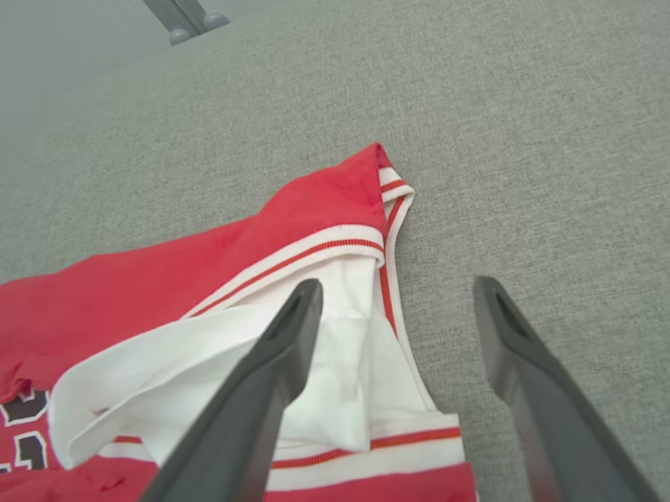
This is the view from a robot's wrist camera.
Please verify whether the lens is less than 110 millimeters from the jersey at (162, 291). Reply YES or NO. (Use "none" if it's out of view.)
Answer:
NO
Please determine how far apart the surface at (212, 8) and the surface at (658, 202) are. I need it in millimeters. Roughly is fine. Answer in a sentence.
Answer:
From the surface at (212, 8) to the surface at (658, 202) it is 698 millimeters.
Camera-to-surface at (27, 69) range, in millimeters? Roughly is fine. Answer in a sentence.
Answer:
Judging by eye, the surface at (27, 69) is 696 millimeters from the camera.
